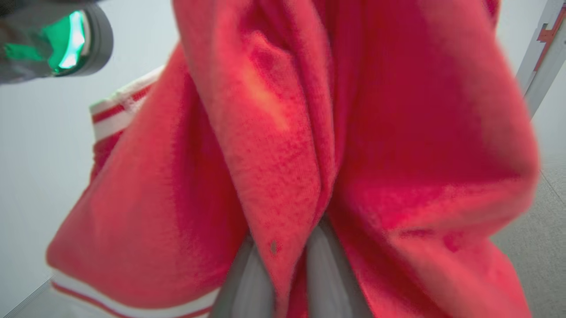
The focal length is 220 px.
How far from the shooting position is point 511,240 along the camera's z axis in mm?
290

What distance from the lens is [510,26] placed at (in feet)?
1.495
